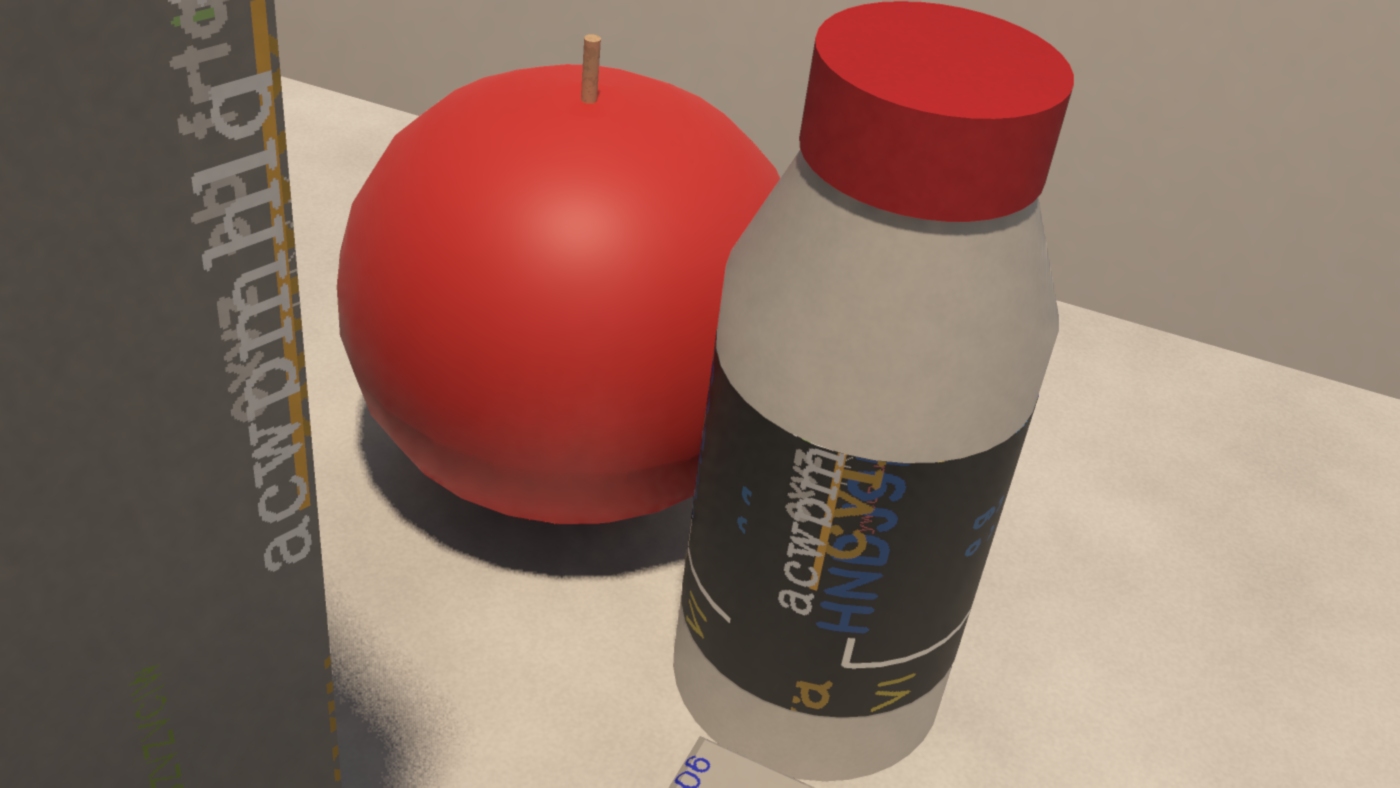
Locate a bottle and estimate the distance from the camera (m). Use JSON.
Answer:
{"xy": [871, 390], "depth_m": 0.170}

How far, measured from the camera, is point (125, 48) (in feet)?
0.29

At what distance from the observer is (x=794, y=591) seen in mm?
193

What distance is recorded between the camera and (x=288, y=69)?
0.71 metres

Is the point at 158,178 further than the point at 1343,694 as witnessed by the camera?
No

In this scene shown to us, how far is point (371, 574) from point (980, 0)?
1.350 ft

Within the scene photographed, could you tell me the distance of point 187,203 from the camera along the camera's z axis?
0.10m

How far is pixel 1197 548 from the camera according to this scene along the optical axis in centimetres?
26.5

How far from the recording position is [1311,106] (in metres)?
0.55

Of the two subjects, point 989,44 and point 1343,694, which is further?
point 1343,694

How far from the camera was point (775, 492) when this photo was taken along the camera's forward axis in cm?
18.5

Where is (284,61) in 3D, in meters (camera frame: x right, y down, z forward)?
(-0.205, -0.164, 0.711)

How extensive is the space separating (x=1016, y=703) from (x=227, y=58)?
0.574 ft

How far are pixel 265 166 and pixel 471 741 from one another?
13.3 cm

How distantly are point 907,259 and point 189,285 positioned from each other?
0.288 feet

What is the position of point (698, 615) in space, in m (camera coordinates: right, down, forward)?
(0.000, 0.032, 0.211)

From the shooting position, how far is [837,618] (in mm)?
194

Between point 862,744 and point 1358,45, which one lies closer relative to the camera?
point 862,744
